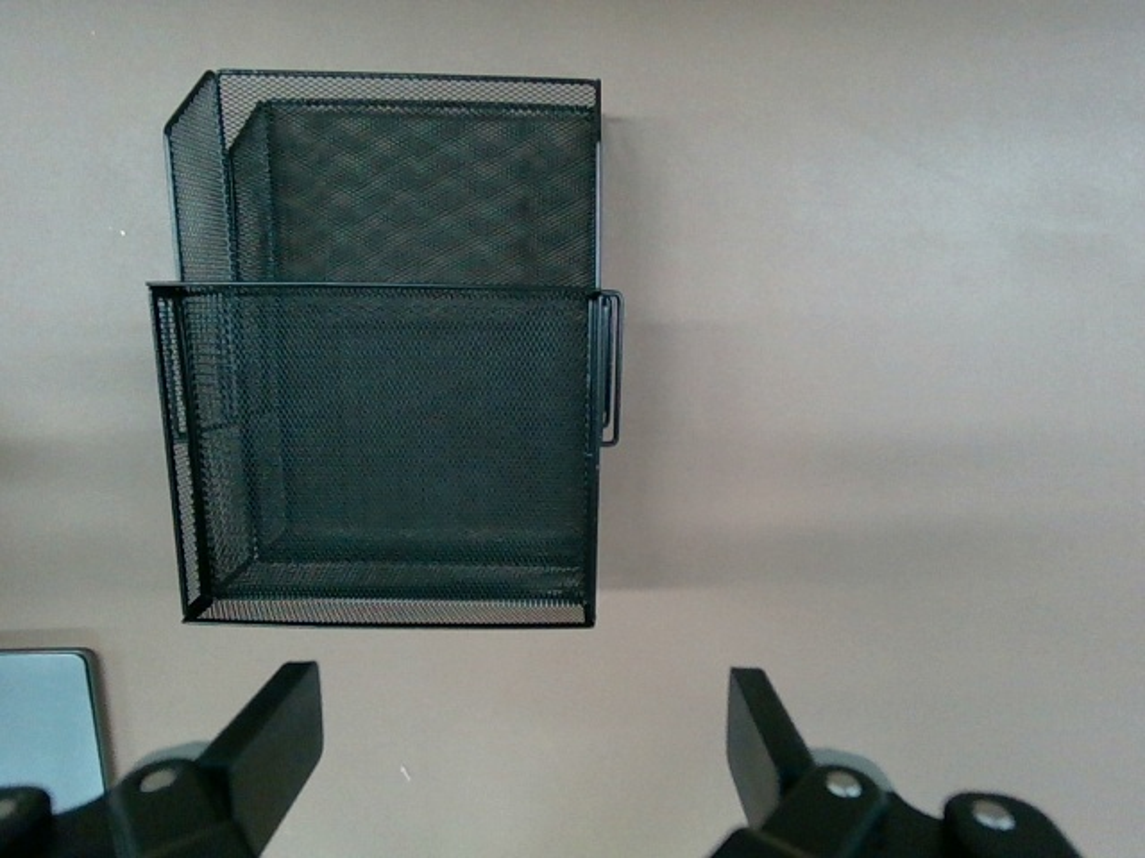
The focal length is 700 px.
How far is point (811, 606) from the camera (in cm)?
57.6
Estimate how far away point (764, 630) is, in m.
0.580
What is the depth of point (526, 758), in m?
0.598
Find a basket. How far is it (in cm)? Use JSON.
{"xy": [387, 329], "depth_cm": 52.2}
